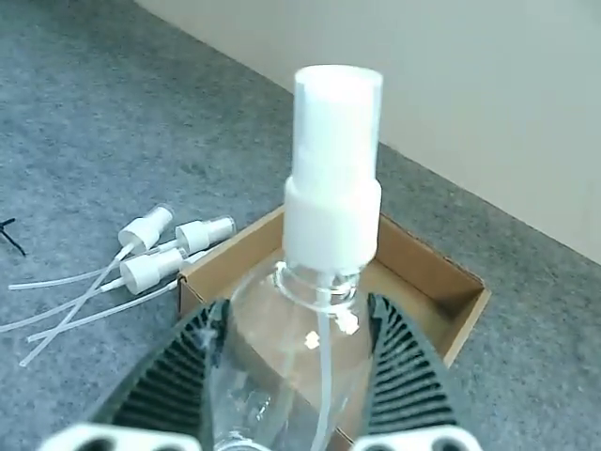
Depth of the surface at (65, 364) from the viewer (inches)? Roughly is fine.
Approximately 9 inches.

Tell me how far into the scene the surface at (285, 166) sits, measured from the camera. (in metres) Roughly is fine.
It's 0.42 metres away.

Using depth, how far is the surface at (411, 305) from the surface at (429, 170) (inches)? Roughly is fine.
Somewhere around 8 inches.

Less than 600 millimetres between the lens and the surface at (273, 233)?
Yes

